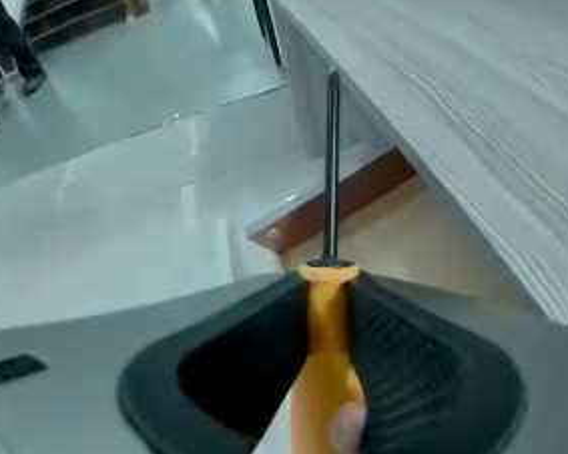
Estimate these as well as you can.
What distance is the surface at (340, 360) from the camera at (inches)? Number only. 4.8
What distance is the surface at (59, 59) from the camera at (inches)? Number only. 70.9
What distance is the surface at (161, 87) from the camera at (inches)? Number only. 43.9
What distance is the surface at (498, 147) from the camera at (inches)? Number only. 4.3
